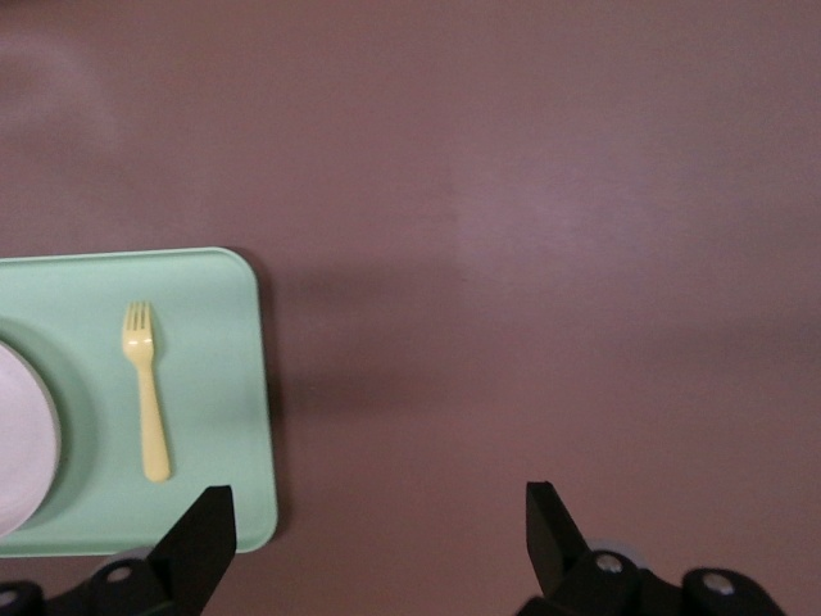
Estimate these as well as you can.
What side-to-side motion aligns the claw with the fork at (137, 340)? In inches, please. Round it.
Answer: Left 9 in
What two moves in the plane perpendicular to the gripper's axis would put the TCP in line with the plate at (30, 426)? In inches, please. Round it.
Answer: Left 13 in, down 3 in
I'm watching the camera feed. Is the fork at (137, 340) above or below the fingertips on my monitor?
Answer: Above
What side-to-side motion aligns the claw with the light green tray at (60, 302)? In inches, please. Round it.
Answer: Left 11 in
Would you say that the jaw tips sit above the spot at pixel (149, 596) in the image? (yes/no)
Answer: Yes
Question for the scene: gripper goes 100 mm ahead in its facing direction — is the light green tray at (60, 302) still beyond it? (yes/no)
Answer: Yes
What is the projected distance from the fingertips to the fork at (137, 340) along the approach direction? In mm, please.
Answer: Roughly 257 mm
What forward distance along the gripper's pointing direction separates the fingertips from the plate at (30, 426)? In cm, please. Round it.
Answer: Roughly 26 cm
